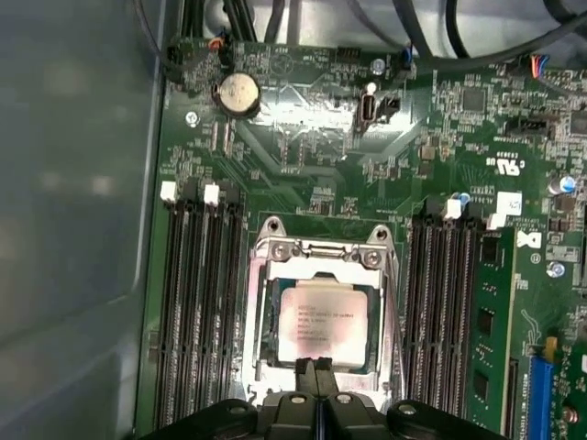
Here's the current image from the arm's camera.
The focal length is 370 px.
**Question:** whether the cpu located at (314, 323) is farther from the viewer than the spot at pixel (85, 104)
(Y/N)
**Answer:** Y.

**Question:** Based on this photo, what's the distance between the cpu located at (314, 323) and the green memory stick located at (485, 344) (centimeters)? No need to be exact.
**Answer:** 8 cm.

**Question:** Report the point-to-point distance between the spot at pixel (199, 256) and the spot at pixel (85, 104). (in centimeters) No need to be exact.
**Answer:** 9 cm.

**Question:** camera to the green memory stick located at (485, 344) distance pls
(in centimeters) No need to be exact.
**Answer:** 17 cm.

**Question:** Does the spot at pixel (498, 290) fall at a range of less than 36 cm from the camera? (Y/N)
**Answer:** Y.

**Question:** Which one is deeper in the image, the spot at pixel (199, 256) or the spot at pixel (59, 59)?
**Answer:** The spot at pixel (199, 256).

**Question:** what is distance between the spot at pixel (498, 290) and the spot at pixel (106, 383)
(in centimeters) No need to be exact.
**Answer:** 18 cm.

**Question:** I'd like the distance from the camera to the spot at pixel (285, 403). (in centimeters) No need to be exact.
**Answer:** 11 cm.

